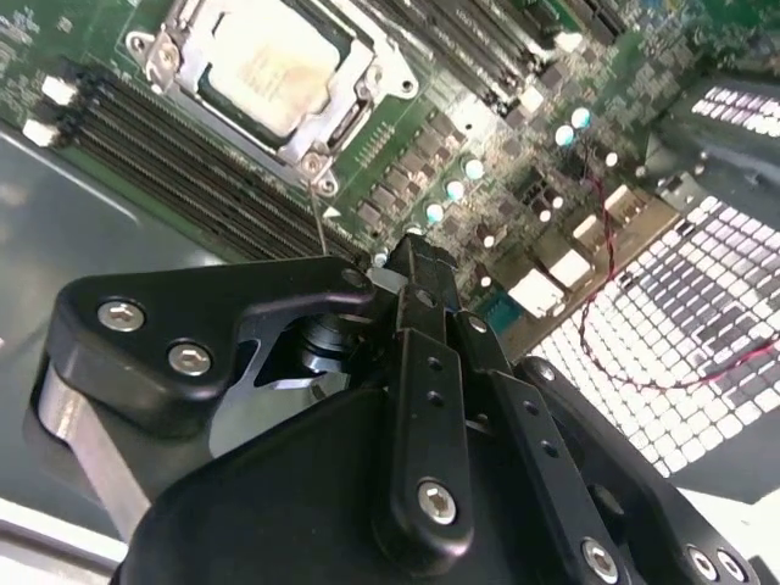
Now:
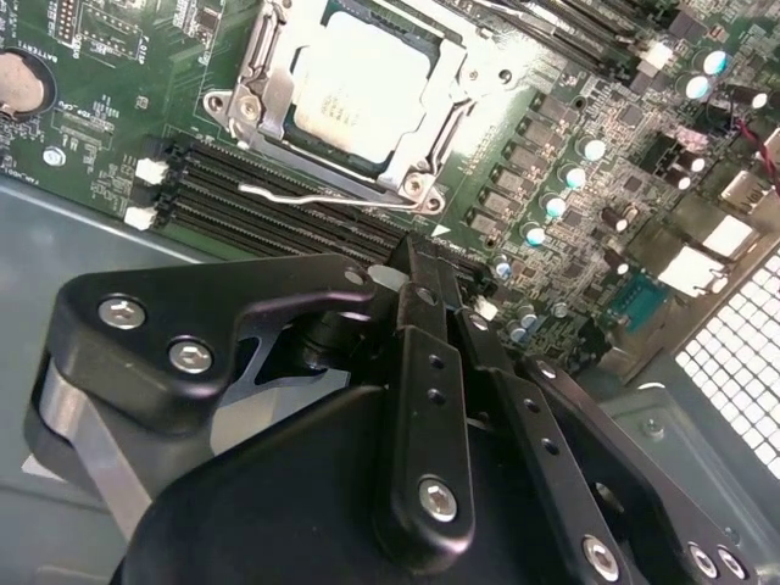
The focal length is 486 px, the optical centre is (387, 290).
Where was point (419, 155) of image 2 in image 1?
[320, 138]
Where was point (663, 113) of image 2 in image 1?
[538, 152]
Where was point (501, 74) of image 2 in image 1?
[404, 84]
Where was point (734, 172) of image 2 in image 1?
[586, 216]
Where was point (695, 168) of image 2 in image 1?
[555, 205]
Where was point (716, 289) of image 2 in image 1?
[555, 313]
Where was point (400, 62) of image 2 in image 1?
[313, 48]
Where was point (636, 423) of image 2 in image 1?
hidden
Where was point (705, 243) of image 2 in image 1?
[551, 271]
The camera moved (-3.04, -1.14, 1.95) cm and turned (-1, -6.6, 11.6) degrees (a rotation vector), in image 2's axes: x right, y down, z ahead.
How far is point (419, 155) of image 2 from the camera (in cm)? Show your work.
Same point in image 1: (320, 138)
Lens distortion: small
With the camera's turn undone = (320, 138) rotated by (1, 6.6, -11.6) degrees = (346, 142)
Disparity in x = 346 − 419 = -73 px
Pixels from centre = 346 − 387 = -41 px
Depth = (focal length × move right − pixels from centre × move ahead) ÷ disparity = (486 × (-3.04) − (-41) × 1.95) ÷ (-73) = (-1477.44 − (-79.95)) ÷ (-73) = -1397.49 ÷ (-73) = 19.1 cm
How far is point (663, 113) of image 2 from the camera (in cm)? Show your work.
Same point in image 1: (538, 152)
Lens distortion: small
With the camera's turn undone = (538, 152) rotated by (1, 6.6, -11.6) degrees = (569, 102)
Disparity in x = 569 − 663 = -94 px
Pixels from centre = 569 − 387 = 182 px
Depth = (focal length × move right − pixels from centre × move ahead) ÷ disparity = (486 × (-3.04) − 182 × 1.95) ÷ (-94) = (-1477.44 − 354.9) ÷ (-94) = -1832.34 ÷ (-94) = 19.5 cm
